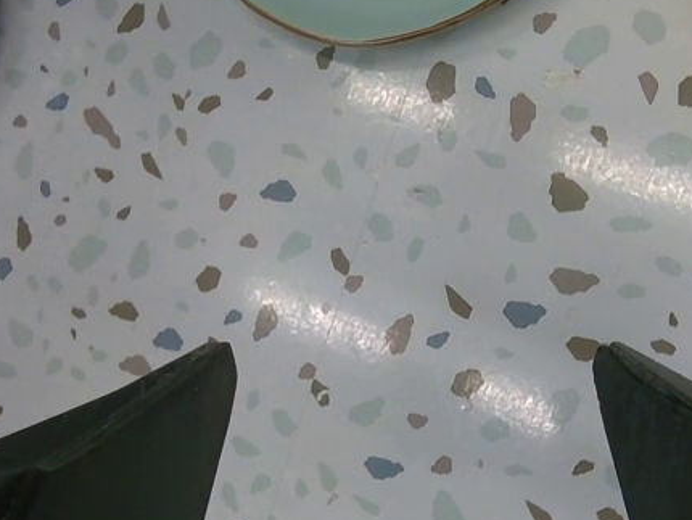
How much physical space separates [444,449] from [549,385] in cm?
5.9

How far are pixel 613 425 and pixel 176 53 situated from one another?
0.299m

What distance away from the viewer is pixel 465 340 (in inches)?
11.43

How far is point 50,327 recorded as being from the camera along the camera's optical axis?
1.257 feet

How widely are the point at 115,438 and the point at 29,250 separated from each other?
12.97 inches

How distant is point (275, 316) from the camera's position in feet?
1.074

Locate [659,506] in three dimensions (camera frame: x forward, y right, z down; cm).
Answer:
(10.4, 5.5, 4.3)

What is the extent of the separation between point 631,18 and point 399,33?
0.099m

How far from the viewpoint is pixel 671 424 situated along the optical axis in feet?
0.323

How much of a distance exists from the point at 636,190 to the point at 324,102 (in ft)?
0.501

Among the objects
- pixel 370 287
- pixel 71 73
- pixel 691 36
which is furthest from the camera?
pixel 71 73

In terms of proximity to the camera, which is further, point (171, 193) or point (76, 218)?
point (76, 218)

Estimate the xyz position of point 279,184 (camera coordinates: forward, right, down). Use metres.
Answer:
(0.326, -0.033, -0.038)

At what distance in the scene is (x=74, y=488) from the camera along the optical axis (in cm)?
8.5

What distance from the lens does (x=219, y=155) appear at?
0.338 m

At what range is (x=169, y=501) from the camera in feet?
0.375

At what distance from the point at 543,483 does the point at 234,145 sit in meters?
0.225

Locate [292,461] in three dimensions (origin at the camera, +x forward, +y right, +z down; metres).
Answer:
(0.325, -0.027, 0.103)

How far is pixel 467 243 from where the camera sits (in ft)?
0.949

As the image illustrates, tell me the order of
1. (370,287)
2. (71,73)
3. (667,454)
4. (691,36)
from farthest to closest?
(71,73)
(370,287)
(691,36)
(667,454)

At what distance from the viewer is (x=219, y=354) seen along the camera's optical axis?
14.3 cm

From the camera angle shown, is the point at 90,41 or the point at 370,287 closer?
the point at 370,287

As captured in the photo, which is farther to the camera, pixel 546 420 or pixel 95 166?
pixel 95 166
